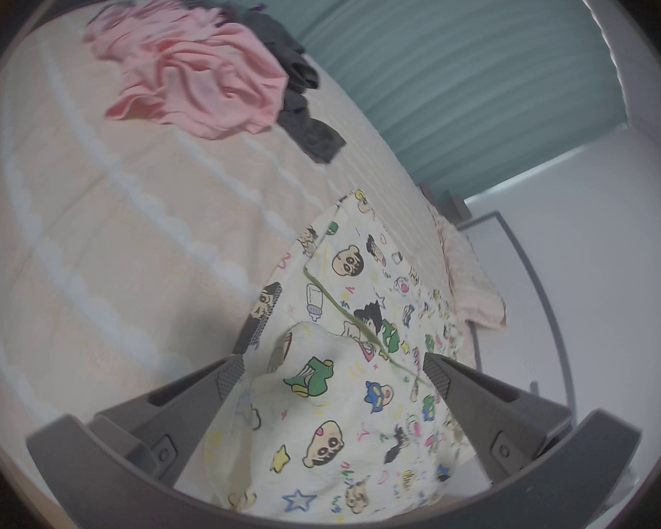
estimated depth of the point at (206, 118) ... 0.149 metres
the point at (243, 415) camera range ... 0.099 metres
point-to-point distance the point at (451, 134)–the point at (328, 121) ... 1.240 metres
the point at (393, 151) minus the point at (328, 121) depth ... 0.860 metres
